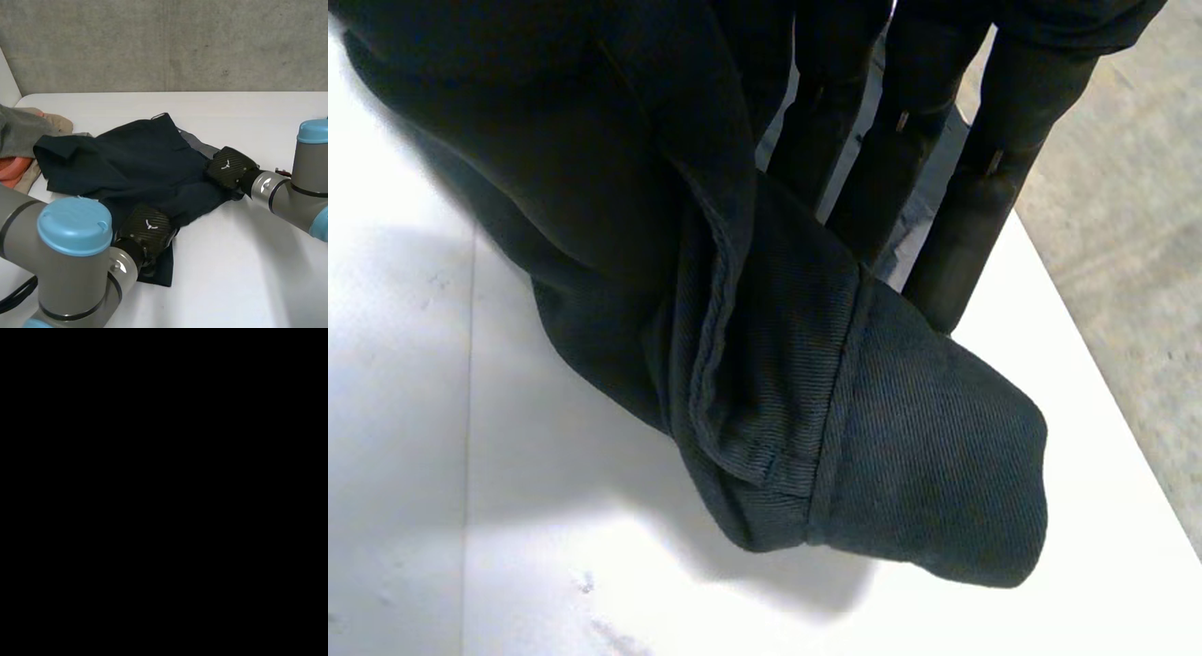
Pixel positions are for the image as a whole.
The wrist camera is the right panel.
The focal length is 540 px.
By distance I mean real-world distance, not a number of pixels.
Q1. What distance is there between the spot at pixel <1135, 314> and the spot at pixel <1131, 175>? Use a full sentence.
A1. The vector from the spot at pixel <1135, 314> to the spot at pixel <1131, 175> has a length of 13.6 cm.

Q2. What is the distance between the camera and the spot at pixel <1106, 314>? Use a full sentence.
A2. The z-distance from the camera to the spot at pixel <1106, 314> is 51.3 cm.

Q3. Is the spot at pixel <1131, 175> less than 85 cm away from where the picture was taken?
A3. Yes.

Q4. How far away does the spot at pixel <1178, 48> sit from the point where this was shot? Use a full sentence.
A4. The z-distance from the camera to the spot at pixel <1178, 48> is 49.9 cm.

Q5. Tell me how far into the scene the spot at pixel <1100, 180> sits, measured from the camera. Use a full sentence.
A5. The picture puts the spot at pixel <1100, 180> at a depth of 53.3 cm.

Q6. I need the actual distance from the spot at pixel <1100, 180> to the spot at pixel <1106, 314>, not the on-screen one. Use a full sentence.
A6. distance from the spot at pixel <1100, 180> to the spot at pixel <1106, 314> is roughly 13.7 cm

